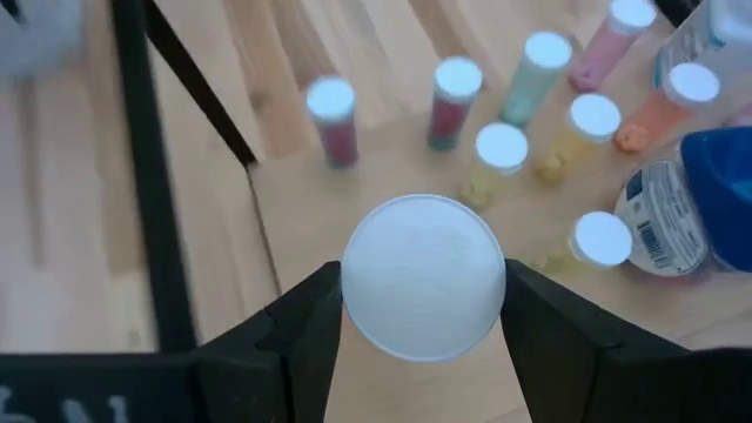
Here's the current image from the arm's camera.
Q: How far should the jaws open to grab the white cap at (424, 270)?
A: 4 cm
